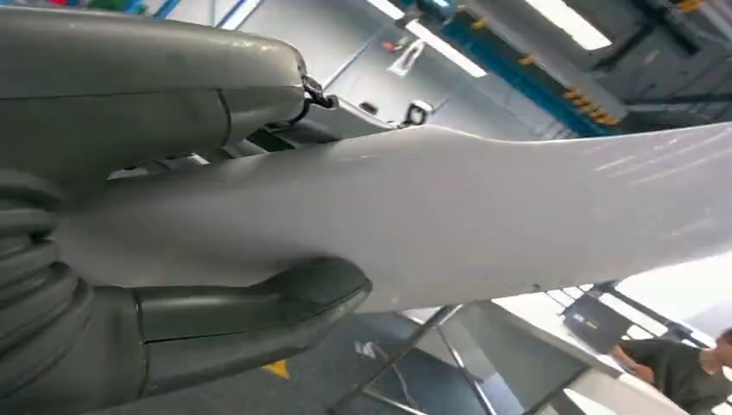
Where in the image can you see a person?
(682, 373)

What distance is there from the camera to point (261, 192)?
0.118 metres
